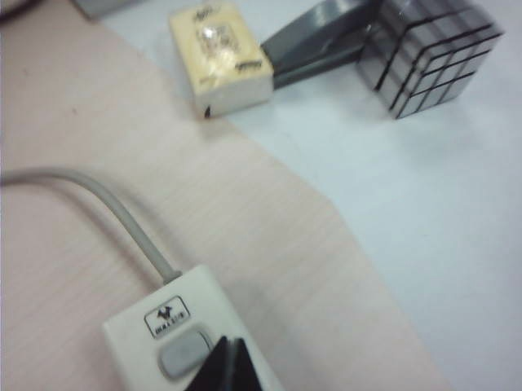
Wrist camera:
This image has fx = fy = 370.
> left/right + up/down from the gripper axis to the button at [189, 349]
The alignment correction needed for the button at [189, 349] in the gripper's own frame is 0.024 metres to the left and 0.055 metres down.
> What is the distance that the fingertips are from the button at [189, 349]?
The fingertips are 0.073 metres from the button at [189, 349].
